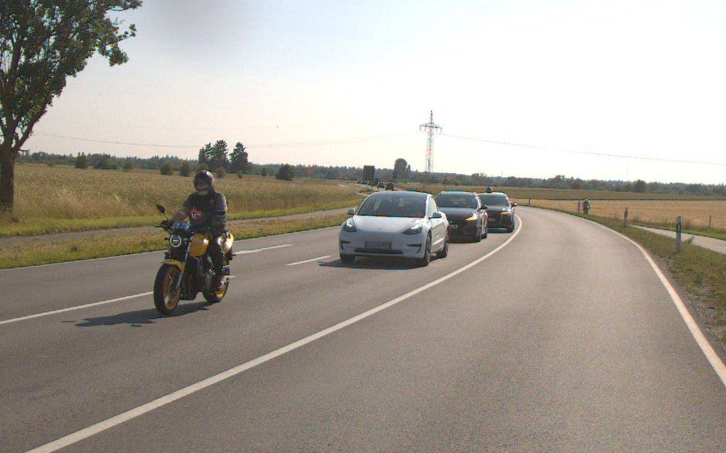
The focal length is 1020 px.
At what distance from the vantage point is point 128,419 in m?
6.57

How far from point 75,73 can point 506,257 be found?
627 inches

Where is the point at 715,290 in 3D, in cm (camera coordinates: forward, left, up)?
(1707, -592, -103)

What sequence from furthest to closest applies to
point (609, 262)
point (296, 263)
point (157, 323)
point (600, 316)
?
1. point (609, 262)
2. point (296, 263)
3. point (600, 316)
4. point (157, 323)

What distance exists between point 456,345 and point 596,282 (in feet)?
26.9

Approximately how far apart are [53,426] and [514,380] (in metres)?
3.76

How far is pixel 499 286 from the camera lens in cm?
1712

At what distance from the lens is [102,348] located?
9395 millimetres

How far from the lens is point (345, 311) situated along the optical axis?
12.7 meters

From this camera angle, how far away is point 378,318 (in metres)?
12.0

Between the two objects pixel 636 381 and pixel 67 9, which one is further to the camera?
pixel 67 9

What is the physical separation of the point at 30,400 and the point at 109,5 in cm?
2738

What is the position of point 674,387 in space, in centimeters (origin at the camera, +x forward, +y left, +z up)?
(835, -255, -125)

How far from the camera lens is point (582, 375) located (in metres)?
8.75

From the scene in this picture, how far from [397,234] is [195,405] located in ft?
44.8

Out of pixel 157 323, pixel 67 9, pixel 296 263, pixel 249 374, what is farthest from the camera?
pixel 67 9

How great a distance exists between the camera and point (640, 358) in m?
9.86

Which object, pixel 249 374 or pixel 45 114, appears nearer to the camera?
pixel 249 374

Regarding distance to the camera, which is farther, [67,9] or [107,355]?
[67,9]

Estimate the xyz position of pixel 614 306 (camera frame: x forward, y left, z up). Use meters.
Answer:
(14.00, -3.46, -1.05)

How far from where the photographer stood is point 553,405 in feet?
24.2

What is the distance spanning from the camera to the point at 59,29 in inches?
1227

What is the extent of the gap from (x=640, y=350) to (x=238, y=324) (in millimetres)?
4239
